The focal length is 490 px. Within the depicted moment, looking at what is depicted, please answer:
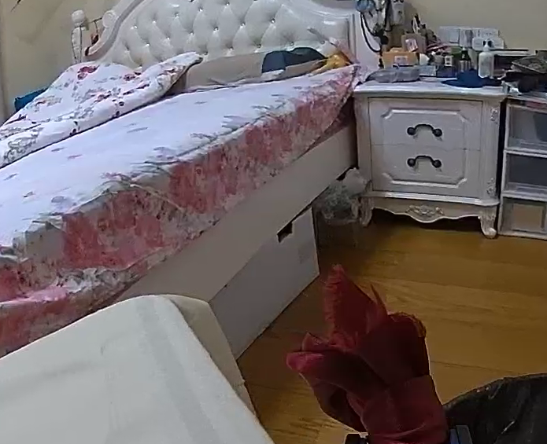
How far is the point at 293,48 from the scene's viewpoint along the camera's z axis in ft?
6.709

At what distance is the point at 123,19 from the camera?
2490 mm

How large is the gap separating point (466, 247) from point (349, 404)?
1.646 meters

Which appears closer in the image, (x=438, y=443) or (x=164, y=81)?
(x=438, y=443)

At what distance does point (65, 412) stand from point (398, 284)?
1.319 meters

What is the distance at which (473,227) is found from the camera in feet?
5.732

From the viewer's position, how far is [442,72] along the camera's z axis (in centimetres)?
173.3

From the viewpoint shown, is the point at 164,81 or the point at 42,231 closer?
the point at 42,231

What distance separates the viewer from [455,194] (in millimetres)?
1678

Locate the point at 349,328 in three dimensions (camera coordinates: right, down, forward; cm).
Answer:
(1.7, 2.3, 10.4)

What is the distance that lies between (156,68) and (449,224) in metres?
1.448

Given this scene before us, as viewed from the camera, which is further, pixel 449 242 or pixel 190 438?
pixel 449 242

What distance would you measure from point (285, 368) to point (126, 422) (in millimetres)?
1002

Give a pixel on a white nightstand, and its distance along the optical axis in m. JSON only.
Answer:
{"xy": [431, 148], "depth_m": 1.650}

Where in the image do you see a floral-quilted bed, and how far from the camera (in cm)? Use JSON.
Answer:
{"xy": [85, 179], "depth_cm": 84.0}

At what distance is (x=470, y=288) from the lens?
4.543 ft

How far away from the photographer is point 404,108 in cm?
163.7

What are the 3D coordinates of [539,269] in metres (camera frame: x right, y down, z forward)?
(0.875, 0.134, 1.424)

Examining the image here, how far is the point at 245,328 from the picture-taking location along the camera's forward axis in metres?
1.267

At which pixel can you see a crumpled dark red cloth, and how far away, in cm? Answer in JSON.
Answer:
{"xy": [376, 368], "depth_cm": 10.3}
